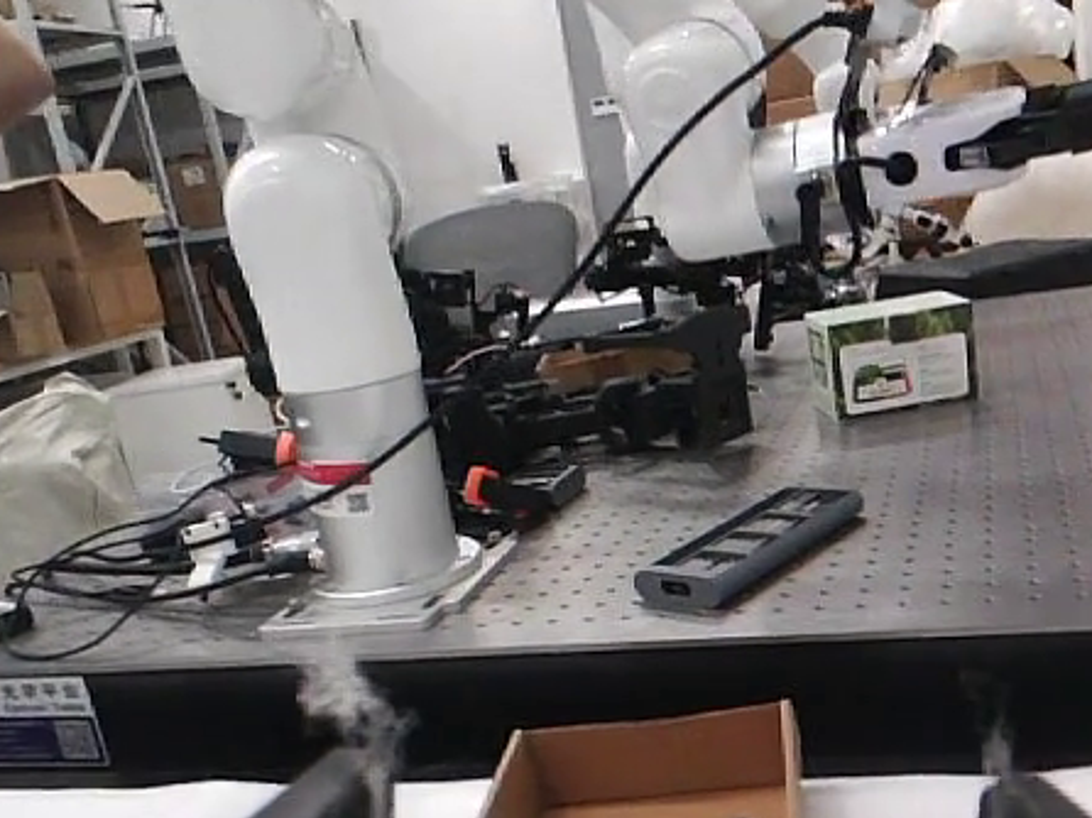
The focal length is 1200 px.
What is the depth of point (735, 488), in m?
0.981
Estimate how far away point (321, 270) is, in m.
0.755
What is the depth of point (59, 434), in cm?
333.5
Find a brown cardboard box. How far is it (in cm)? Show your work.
Position in the image: (192, 177)
Endpoints: (187, 157), (205, 229)
Span in the image = sqrt((205 - 187)^2 + (229 - 157)^2) = 74 px
True span: about 31.1 cm
Distance = focal length * true span / span in the image = 1200 * 31.1 / 74 = 504.3 cm
